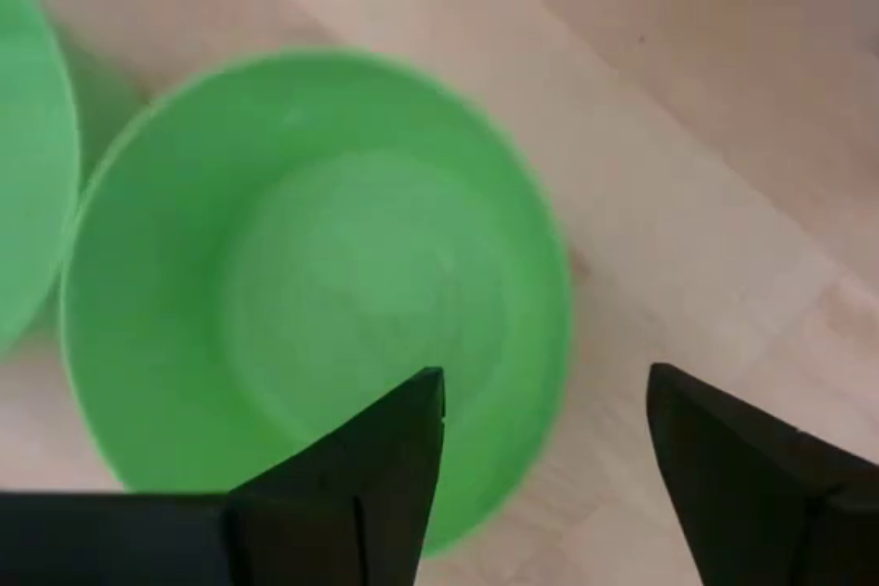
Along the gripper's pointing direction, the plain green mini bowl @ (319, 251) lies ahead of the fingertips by 4.5 cm.
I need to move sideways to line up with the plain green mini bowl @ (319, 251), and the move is 5.8 cm to the left.
